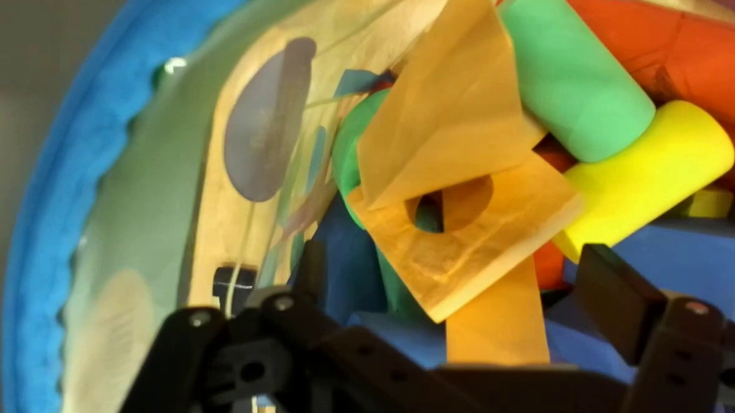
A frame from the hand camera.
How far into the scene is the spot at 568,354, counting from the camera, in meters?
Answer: 0.226
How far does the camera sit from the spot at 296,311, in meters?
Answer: 0.110
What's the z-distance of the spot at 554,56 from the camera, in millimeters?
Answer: 184
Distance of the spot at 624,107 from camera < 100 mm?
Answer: no
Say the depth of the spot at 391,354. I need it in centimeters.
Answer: 8.8
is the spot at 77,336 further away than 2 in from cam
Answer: yes
